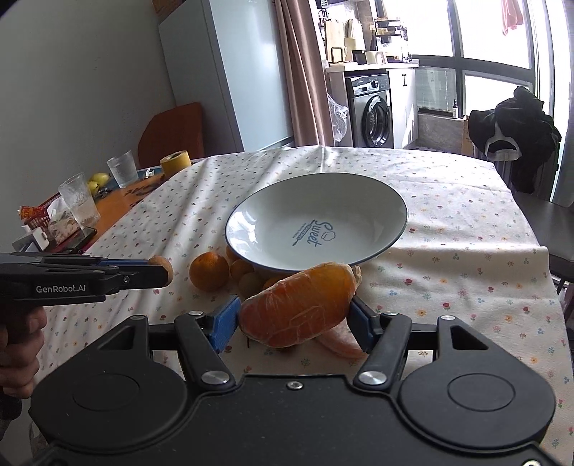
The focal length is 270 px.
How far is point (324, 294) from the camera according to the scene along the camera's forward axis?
127 millimetres

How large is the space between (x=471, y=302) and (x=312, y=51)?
54.07 inches

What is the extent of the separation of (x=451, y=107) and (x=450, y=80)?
0.297m

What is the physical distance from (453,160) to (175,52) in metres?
1.360

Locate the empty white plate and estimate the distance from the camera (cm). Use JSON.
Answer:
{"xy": [273, 215], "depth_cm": 36.0}

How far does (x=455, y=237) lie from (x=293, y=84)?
1202mm

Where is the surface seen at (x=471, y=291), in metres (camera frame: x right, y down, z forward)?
(0.170, 0.053, 0.212)

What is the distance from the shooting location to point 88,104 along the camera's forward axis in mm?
922

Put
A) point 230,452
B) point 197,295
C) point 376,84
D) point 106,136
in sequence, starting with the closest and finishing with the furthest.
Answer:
point 230,452, point 197,295, point 106,136, point 376,84

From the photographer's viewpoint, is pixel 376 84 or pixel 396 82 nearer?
pixel 376 84

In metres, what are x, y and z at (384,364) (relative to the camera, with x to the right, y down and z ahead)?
(0.024, 0.034, 0.062)

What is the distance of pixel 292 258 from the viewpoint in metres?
0.291

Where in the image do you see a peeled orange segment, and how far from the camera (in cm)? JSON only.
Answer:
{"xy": [300, 305], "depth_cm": 12.6}

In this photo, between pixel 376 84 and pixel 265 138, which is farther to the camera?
pixel 376 84

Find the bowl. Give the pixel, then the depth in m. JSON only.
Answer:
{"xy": [362, 190], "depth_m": 0.345}

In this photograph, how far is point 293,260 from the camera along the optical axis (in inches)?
11.33

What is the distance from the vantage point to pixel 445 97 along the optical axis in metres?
2.203

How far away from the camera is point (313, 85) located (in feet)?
4.007

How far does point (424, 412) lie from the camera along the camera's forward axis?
4.1 cm

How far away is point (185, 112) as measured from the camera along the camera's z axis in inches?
45.17
